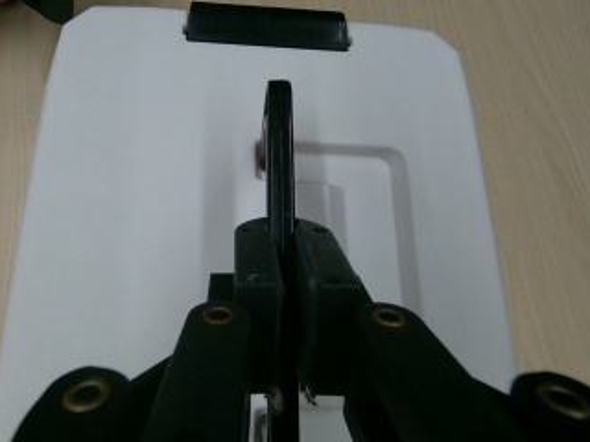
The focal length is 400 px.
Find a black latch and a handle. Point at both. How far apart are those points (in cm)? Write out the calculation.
Black latch: at (266, 24), depth: about 16.4 cm
Handle: at (279, 151), depth: about 10.9 cm
Offset across the image: about 6.2 cm
Depth offset = 16.4 - 10.9 = 5.5 cm
Total distance = sqrt(offset across the image^2 + depth offset^2) = sqrt(6.2^2 + 5.5^2) = 8.3 cm
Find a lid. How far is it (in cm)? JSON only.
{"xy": [126, 185], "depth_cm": 13.4}
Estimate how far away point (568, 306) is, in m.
0.30
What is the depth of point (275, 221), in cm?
10.0
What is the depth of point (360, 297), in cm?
7.4
